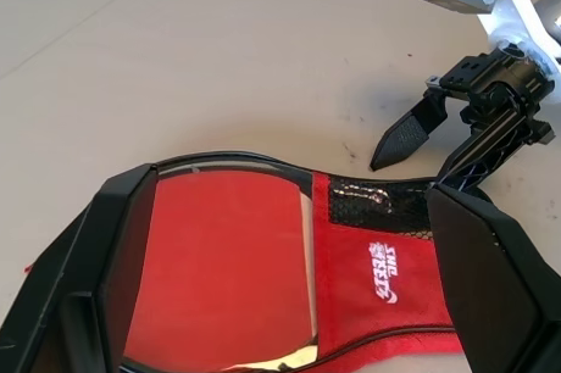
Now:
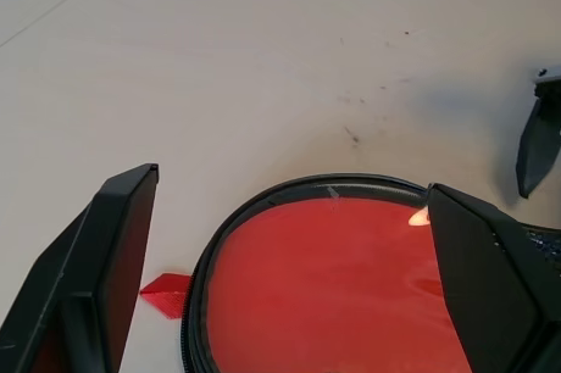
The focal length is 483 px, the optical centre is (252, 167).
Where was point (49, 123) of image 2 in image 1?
[69, 133]
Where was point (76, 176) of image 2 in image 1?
[92, 181]
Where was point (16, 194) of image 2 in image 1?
[37, 196]
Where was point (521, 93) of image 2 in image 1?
hidden
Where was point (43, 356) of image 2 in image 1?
on the gripper
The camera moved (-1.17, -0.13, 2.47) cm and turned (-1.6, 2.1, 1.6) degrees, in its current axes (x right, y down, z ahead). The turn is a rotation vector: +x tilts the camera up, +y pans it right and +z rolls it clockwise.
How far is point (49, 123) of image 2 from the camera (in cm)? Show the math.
Match in image 1: (69, 133)
Lens distortion: small
With the camera's turn undone = (69, 133) rotated by (1.6, -2.1, -1.6) degrees = (47, 124)
Disparity in x = 47 − 49 = -2 px, too small to triangulate
Estimated depth ≈ 36.3 cm
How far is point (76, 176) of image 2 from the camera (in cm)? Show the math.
Match in image 1: (92, 181)
Lens distortion: small
With the camera's turn undone = (92, 181) rotated by (1.6, -2.1, -1.6) degrees = (72, 172)
Disparity in x = 72 − 76 = -4 px, too small to triangulate
Estimated depth ≈ 32.8 cm
